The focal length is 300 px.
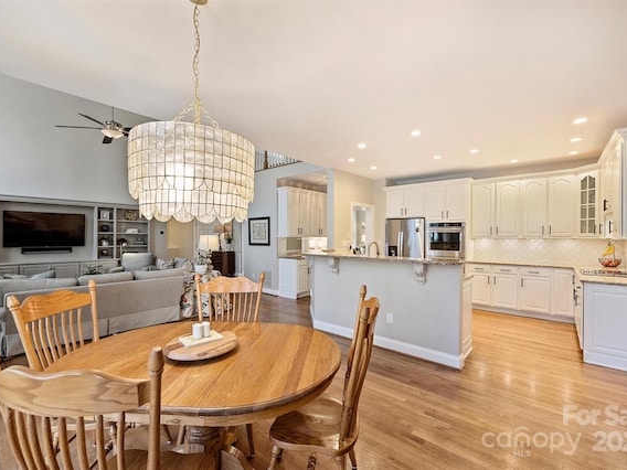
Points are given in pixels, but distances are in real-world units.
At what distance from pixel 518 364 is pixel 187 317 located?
4511mm

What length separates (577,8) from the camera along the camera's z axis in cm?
161

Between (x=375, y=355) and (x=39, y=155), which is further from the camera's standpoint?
(x=39, y=155)

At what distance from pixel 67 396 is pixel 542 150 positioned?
5.51 meters

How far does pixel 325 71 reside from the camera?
2.29 metres

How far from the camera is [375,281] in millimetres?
3661

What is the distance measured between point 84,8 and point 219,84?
95 centimetres

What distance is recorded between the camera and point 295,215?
6.77 metres

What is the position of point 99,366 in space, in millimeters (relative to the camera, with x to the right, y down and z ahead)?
(-965, 597, 1381)

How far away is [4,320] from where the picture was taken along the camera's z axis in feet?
10.4

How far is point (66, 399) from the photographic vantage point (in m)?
0.73

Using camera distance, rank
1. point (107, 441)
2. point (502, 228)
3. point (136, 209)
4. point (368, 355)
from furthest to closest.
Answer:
point (136, 209)
point (502, 228)
point (107, 441)
point (368, 355)

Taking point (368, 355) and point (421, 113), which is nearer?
point (368, 355)

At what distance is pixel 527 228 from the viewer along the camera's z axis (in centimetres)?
498

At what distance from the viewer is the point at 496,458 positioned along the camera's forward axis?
178 centimetres

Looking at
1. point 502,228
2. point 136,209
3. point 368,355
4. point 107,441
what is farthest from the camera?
point 136,209

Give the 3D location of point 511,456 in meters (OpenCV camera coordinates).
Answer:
(1.23, 1.37, 1.81)

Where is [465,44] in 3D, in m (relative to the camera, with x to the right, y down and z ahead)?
(1.01, -1.26, 1.94)

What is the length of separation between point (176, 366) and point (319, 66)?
2163mm

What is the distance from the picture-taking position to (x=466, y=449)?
6.12 feet

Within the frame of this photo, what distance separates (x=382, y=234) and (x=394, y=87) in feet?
15.0

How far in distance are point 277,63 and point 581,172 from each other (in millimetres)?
4996

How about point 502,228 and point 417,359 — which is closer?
point 417,359
